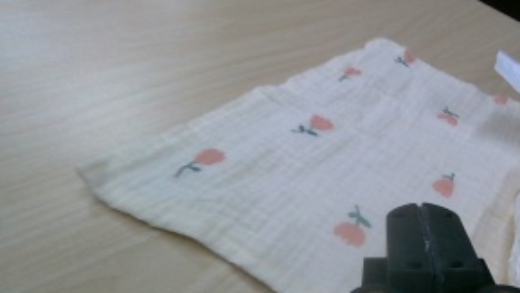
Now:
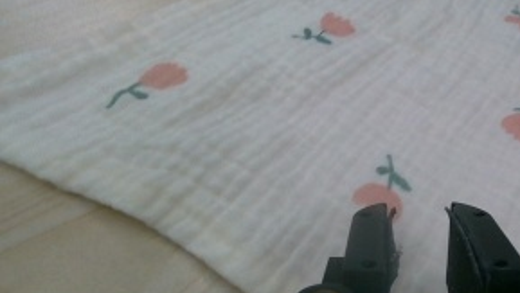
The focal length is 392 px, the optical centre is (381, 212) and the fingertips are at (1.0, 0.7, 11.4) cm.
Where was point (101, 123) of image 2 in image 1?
[172, 186]
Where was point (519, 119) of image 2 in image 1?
[444, 182]
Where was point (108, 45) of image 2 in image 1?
[174, 138]
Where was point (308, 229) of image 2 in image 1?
[305, 249]
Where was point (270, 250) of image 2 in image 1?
[282, 261]
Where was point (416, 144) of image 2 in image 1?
[374, 199]
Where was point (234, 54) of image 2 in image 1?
[254, 143]
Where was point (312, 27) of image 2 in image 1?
[304, 125]
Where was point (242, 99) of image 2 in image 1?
[260, 171]
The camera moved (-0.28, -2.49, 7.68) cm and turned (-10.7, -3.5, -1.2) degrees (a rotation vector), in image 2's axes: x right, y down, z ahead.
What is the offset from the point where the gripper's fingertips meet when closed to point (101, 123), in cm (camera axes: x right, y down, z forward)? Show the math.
Match in image 1: (172, 186)
Lens distortion: small
Corrected for the turn = (172, 186) rotated by (10.7, 3.5, 1.2) degrees = (197, 108)
Parallax in x = 197 - 101 = 96 px
Pixels from centre = 197 - 381 = -184 px
Depth = (focal length * move right - pixels from centre * move ahead) / parallax = (392 * (-0.28) - (-184) * 7.68) / 96 = (-109.76 - (-1413.12)) / 96 = 1303.36 / 96 = 13.6 cm
Right of the camera ≈ -9.9 cm
Down from the camera ≈ -3.1 cm
From the fingertips = (right, down, depth) - fingertips = (-9.9, -3.1, 13.6) - (1.0, 0.7, 11.4) = (-10.9, -3.8, 2.2) cm
Would the fingertips close on that exact spot? no
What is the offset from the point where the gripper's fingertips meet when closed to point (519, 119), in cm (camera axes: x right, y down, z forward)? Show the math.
Match in image 1: (444, 182)
Lens distortion: small
Corrected for the turn = (444, 182) rotated by (10.7, 3.5, 1.2) degrees = (473, 107)
Parallax in x = 473 - 519 = -46 px
Pixels from centre = 473 - 381 = 92 px
Depth = (focal length * move right - pixels from centre * move ahead) / parallax = (392 * (-0.28) - 92 * 7.68) / (-46) = (-109.76 - 706.56) / (-46) = -816.32 / (-46) = 17.7 cm
Right of the camera = (x - centre x) * depth / focal length = (519 - 381) * 17.7 / 392 = 6.2 cm
Down from the camera = (y - centre y) * depth / focal length = (119 - 212) * 17.7 / 392 = -4.2 cm
From the fingertips = (right, down, depth) - fingertips = (6.2, -4.2, 17.7) - (1.0, 0.7, 11.4) = (5.2, -4.9, 6.3) cm
Would the fingertips close on that exact spot? no
